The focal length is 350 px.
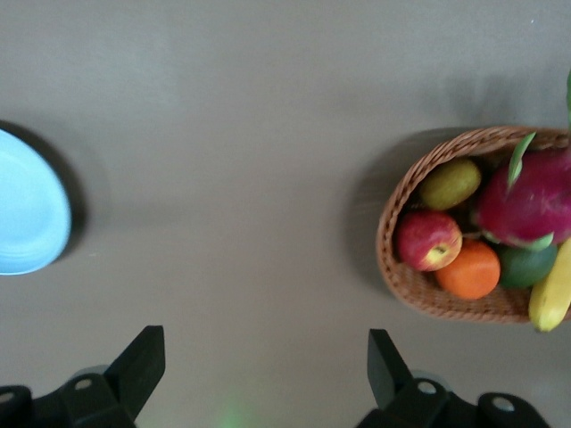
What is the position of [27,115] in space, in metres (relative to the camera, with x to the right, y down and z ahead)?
(-0.306, -0.120, 0.401)

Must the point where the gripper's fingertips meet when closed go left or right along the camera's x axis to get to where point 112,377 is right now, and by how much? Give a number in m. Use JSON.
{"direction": "left", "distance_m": 0.048}

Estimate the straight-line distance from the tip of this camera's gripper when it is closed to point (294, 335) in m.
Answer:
0.379

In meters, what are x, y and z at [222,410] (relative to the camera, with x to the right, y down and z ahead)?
(-0.111, 0.326, 0.580)

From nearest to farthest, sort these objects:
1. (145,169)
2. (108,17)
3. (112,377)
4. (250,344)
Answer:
(112,377)
(108,17)
(145,169)
(250,344)

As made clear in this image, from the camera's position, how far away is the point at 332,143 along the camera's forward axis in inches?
16.46

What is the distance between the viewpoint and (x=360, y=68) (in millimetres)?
387

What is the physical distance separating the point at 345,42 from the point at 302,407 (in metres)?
0.552

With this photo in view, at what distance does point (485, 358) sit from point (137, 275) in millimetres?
550

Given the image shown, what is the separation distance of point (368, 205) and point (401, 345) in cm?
24.1

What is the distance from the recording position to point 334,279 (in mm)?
490

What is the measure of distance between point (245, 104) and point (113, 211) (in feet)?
0.726

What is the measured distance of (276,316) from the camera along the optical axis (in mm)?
511

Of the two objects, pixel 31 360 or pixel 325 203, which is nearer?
pixel 325 203

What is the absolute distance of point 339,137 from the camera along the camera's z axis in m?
0.416

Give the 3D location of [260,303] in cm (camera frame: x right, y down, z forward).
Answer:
(-4.1, 12.5, 50.2)

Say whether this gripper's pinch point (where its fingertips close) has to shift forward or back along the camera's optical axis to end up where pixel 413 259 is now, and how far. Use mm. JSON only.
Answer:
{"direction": "forward", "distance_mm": 229}

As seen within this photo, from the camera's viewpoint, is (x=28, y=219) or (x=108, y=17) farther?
(x=28, y=219)

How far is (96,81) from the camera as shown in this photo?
15.30 inches

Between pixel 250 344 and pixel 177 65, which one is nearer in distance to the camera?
pixel 177 65

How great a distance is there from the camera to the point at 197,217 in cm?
45.2

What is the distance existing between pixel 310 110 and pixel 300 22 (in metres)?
0.092

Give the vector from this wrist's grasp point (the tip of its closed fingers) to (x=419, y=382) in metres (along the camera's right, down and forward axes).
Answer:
(0.052, -0.010, -0.056)

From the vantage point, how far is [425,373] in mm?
555

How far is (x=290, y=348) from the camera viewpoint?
53.4 cm

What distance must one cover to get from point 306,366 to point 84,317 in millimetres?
344

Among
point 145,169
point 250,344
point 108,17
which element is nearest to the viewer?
point 108,17
